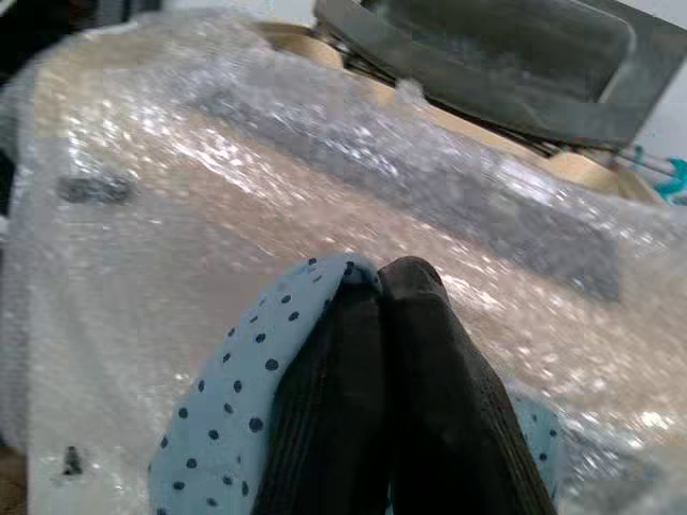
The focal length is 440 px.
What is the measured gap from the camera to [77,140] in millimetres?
270

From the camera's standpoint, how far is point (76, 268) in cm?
28.2

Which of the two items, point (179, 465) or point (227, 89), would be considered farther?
point (227, 89)

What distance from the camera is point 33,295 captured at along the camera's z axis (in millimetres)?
300

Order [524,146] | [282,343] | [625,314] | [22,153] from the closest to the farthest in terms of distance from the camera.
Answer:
[282,343]
[625,314]
[22,153]
[524,146]

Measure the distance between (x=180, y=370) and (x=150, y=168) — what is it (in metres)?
0.125

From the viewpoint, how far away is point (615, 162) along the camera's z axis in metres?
0.520

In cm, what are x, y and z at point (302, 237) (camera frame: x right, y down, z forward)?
(-2.3, -0.9, 25.2)

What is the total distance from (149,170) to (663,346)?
0.968 feet

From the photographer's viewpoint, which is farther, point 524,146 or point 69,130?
point 524,146

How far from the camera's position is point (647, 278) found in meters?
0.237

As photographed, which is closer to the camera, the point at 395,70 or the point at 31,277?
the point at 31,277

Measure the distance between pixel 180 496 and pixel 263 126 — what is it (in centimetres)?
20.9

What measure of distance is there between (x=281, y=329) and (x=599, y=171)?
1.819 feet

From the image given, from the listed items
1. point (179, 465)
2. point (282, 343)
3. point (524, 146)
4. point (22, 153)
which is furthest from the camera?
point (524, 146)

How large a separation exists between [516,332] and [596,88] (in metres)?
0.424

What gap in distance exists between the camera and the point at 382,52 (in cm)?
55.2

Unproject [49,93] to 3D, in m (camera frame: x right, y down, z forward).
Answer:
(-0.181, -0.098, 0.271)

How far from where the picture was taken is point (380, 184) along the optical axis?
0.836 feet

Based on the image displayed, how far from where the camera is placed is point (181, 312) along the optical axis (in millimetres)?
267

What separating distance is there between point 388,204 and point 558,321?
4.36 inches

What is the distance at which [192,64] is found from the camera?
269mm

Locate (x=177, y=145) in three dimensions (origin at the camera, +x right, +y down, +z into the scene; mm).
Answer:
(-97, -63, 257)
